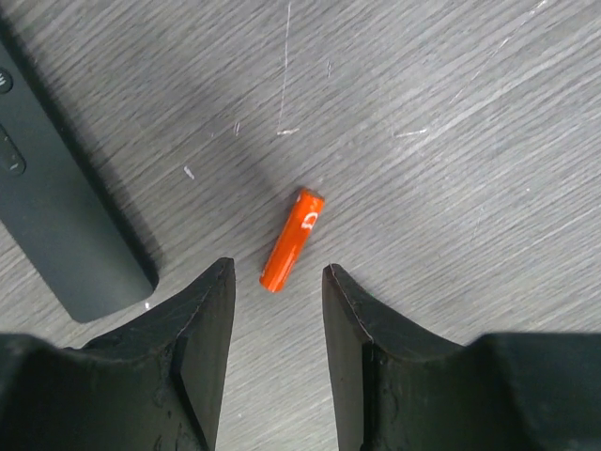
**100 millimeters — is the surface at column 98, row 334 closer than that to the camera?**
Nope

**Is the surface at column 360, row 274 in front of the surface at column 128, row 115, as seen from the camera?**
Nope

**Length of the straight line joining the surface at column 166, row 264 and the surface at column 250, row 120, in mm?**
69 millimeters

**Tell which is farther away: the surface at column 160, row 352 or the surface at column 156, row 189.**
The surface at column 156, row 189

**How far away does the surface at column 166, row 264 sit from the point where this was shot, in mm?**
168 millimeters

